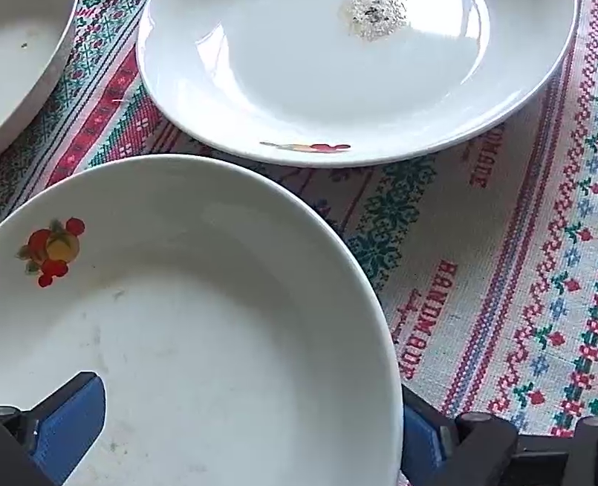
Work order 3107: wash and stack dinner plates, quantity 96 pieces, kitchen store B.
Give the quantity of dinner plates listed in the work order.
The work order lists 96 pieces.
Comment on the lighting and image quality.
The scene is lit well enough to see clearly, with bright reflections on the glossy surfaces and a slightly soft image.
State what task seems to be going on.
The gripper seems to be grasping or about to handle the nearest dish.
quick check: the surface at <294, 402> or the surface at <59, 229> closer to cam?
The surface at <294, 402>.
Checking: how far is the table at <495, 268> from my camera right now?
17.2 centimetres.
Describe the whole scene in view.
Several pale dishes, some with small fruit decorations, sit on a patterned cloth with red, green and blue bands and the printed word "HANDMADE". Two dark gripper fingers with blue pads reach in from the bottom, on either side of the nearest dish's rim. Another dish behind it has a dark, speckled patch inside, and part of a third shows at the upper left.
